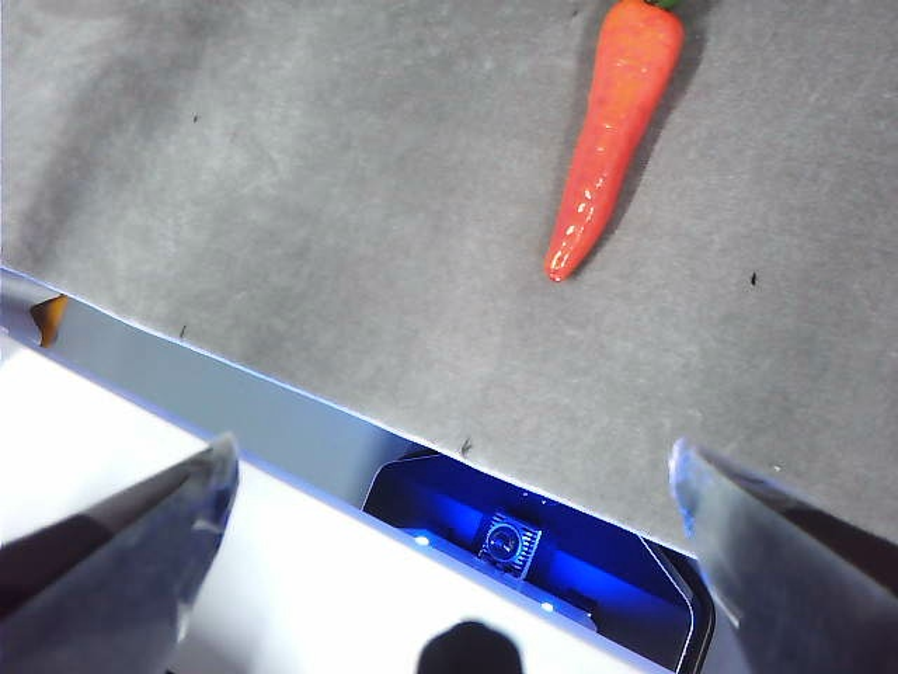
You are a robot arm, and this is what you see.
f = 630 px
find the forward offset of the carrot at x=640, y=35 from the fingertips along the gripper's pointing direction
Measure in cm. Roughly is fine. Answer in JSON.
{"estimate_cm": 22}
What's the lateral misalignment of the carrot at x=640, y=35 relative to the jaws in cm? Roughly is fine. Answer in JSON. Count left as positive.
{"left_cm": -9}
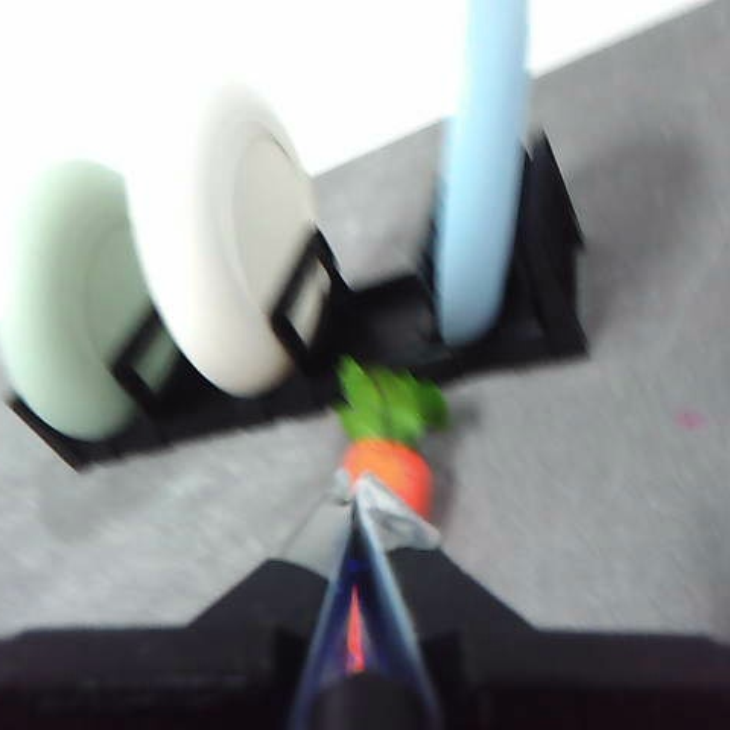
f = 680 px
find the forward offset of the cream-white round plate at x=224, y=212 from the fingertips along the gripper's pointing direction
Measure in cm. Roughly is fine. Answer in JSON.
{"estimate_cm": 27}
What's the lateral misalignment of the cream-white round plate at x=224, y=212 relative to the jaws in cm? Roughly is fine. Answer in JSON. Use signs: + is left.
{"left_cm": 7}
